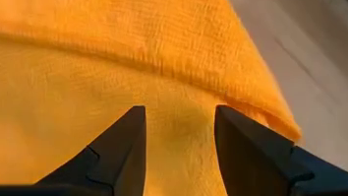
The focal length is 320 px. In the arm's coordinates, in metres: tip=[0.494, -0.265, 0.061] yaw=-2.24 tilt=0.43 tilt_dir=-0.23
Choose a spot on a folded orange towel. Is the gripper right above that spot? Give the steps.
Folded orange towel: at (80, 34)
Where the gripper would land: (187, 114)
Offset right in the image ≈ -0.038 m
Offset up in the image ≈ 0.029 m
Image right, in the arm's axes = (cos(yaw), sin(yaw)) = (cos(-2.24), sin(-2.24)) = (-0.620, -0.784)
Image up, in the arm's axes = (-sin(yaw), cos(yaw)) = (0.784, -0.620)
Move = offset right × image right + offset up × image up = -0.038 × (-0.620, -0.784) + 0.029 × (0.784, -0.620) = (0.046, 0.012) m
New position = tip + move = (0.494, -0.265) + (0.046, 0.012) = (0.540, -0.253) m
Distance to move = √(0.046² + 0.012²) = 0.048 m
Lined up (within 0.02 m)? 0.048 ≥ 0.02, so no
